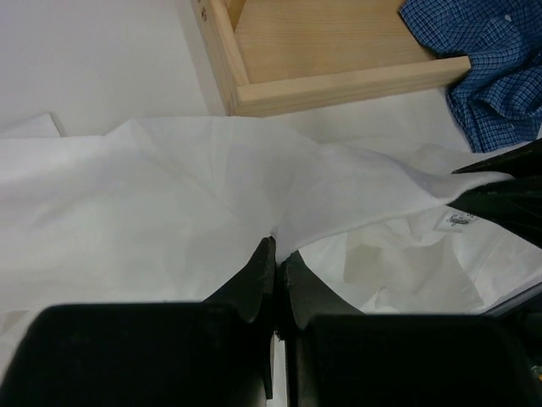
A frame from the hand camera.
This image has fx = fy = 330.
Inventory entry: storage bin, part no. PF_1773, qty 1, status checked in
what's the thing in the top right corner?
a blue checked cloth
For this image, determine the depth of the shirt seen at (152, 203).
12.2 in
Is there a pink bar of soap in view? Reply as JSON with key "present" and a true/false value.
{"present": false}
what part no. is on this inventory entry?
PF_1773
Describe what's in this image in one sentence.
Dark gripper jaws are holding white fabric on a pale surface, with a wooden tray and a blue checked cloth at the top.
Can you tell how much farther the camera is from the surface at (41, 298) than from the surface at (370, 351)?
9.3 in
Distance between the shirt seen at (152, 203) and the surface at (500, 161) please
10.7 in
